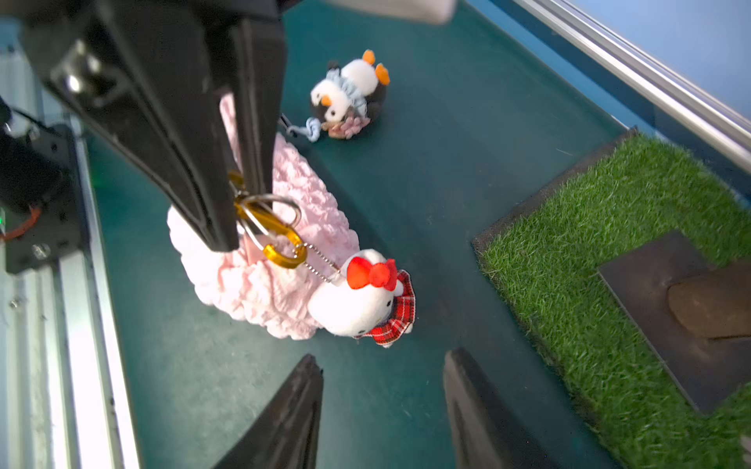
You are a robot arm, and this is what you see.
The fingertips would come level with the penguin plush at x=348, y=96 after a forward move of 31.2 centimeters.
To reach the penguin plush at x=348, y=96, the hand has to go left.
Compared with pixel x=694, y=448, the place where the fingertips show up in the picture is higher.
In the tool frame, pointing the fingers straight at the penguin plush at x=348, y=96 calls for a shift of 3.8 centimeters to the left and 7.3 centimeters up.
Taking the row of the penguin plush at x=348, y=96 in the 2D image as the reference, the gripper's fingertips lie below it.
